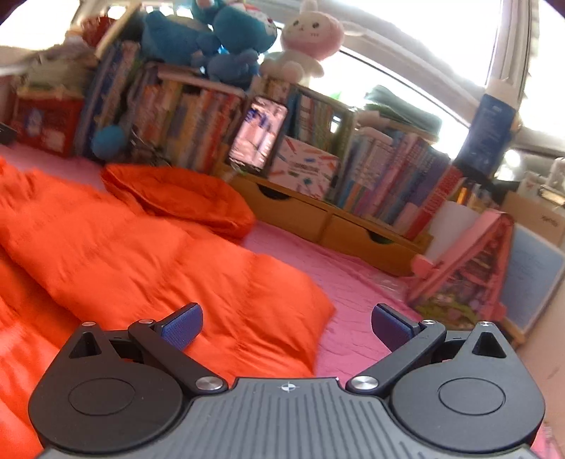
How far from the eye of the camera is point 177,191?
0.414 metres

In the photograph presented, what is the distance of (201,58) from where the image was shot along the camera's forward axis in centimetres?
44.3

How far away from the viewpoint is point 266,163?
1.674 ft

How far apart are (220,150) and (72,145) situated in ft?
1.195

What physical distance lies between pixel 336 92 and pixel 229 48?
27.2 cm

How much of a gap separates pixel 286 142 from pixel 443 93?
517mm

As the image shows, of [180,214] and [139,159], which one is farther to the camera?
[139,159]

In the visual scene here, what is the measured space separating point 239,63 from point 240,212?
32.7 centimetres

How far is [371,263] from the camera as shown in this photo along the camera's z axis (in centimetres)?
55.0

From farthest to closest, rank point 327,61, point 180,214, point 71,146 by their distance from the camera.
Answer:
point 327,61
point 71,146
point 180,214

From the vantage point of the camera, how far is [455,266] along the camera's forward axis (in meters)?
0.392

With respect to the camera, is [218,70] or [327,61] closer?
[218,70]

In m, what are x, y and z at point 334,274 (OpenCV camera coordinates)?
(0.079, 0.052, 0.454)

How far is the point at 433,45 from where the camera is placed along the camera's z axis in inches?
20.39

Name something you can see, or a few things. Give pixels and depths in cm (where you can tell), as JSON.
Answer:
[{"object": "pink toy house", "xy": [459, 268], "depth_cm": 39.4}, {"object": "orange puffer jacket", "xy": [148, 254]}, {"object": "pink bedcover", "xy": [350, 282], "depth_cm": 44.8}]

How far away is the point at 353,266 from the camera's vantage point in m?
0.511

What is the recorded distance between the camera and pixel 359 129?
513 millimetres

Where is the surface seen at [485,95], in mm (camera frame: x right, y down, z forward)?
(481, -364, 442)
